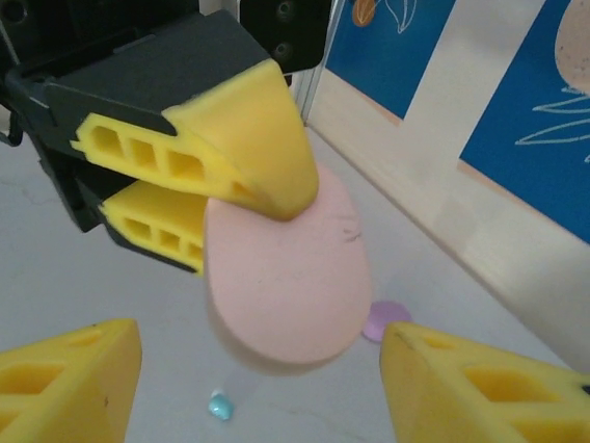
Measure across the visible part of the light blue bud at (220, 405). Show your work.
True span ≈ 2.3 cm
Opposite edges: (211, 396), (231, 416)
Span in the image = √((231 − 211)² + (416 − 396)²) = 28 px
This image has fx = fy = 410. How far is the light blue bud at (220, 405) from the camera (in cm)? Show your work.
Depth = focal length × true span / span in the image = 410 × 2.3 / 28 = 33.7 cm
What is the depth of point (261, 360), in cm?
8.7
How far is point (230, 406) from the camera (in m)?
0.349
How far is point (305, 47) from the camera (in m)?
0.175
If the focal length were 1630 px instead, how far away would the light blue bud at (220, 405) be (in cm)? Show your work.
Depth = focal length × true span / span in the image = 1630 × 2.3 / 28 = 133.9 cm
